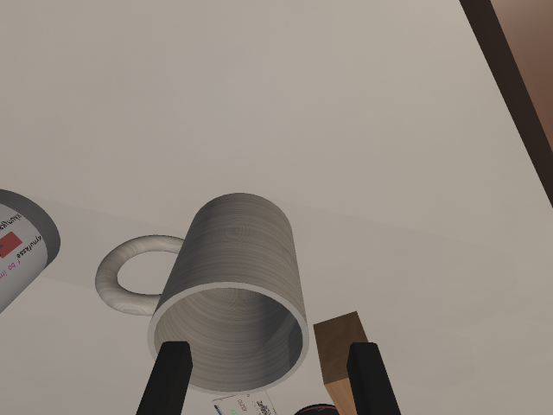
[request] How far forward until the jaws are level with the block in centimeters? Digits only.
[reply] 6.3
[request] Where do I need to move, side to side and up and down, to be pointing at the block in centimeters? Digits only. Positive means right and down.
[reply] [+4.7, +8.8]
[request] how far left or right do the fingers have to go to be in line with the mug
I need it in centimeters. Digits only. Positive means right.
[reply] -3.1
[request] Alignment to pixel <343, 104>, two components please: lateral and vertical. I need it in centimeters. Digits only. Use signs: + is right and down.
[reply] [+4.3, -8.5]
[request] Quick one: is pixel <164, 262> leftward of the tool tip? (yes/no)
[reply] Yes
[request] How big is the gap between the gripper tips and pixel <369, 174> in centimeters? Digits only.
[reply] 12.7
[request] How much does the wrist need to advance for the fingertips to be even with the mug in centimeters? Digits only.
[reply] 5.3
